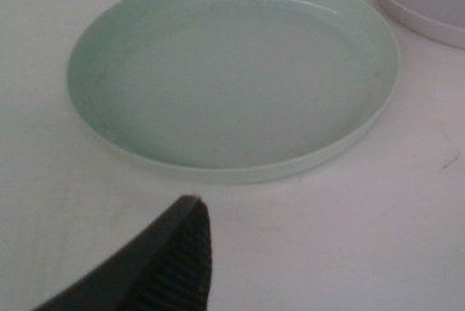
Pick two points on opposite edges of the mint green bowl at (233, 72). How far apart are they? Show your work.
Actual size ≈ 18.5 cm
Edge pixels: (68, 76), (396, 76)
Size in the image = 396 - 68 = 328 px
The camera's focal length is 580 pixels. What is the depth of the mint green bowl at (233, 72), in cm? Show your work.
Distance from the camera = focal length * actual size / size in the image = 580 * 18.5 / 328 = 32.7 cm
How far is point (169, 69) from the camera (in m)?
0.352
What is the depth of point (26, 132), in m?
0.310
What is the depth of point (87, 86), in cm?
33.1
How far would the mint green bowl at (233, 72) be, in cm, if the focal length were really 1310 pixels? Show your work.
Distance from the camera = focal length * actual size / size in the image = 1310 * 18.5 / 328 = 73.9 cm
